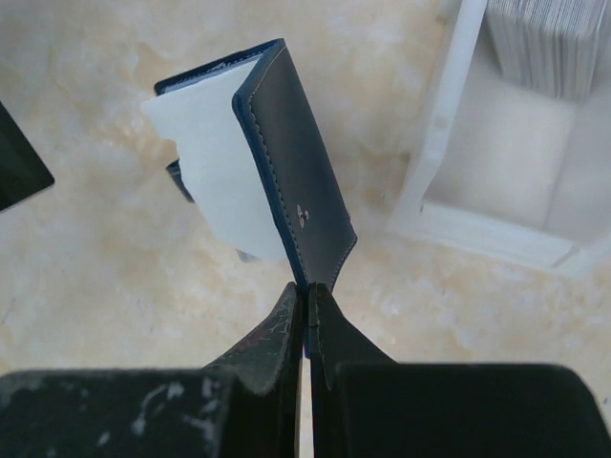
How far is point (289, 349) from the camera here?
8.8 centimetres

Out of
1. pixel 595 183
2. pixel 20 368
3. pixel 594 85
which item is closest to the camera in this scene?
pixel 595 183

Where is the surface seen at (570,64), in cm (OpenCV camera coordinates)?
(14.4, -8.9, 21.7)

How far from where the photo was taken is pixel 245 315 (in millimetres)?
279

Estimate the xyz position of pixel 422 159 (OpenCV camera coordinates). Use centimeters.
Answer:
(5.6, -3.3, 19.6)

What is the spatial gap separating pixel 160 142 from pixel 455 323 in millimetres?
231

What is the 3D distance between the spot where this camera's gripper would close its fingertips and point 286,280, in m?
0.13

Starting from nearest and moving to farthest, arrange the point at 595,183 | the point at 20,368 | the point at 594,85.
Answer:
the point at 595,183
the point at 594,85
the point at 20,368

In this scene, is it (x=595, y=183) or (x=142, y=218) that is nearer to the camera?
(x=595, y=183)

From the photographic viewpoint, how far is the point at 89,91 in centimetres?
27.1

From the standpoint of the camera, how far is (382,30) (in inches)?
10.41

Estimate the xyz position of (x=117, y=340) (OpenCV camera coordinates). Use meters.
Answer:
(-0.126, 0.075, 0.281)

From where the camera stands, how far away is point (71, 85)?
0.888 ft

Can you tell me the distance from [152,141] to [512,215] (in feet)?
0.80

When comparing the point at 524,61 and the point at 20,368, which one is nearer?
the point at 524,61

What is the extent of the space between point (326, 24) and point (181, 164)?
0.479 feet

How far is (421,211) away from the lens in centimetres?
22.6

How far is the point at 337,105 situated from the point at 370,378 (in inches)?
9.97

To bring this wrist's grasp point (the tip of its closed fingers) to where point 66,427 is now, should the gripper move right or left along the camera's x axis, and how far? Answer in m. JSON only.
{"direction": "left", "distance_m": 0.020}

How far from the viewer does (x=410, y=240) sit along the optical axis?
0.27m

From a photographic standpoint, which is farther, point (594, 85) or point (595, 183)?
point (594, 85)

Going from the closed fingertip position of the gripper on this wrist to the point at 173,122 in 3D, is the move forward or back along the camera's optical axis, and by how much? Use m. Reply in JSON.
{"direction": "forward", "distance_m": 0.029}

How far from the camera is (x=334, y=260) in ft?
0.55

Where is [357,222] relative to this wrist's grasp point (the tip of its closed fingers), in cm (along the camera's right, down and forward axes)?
(3.3, -2.6, 12.4)

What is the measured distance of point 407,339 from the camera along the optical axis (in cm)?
27.8

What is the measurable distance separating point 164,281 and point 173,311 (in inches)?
0.84

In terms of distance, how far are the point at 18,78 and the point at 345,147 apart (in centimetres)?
21.5
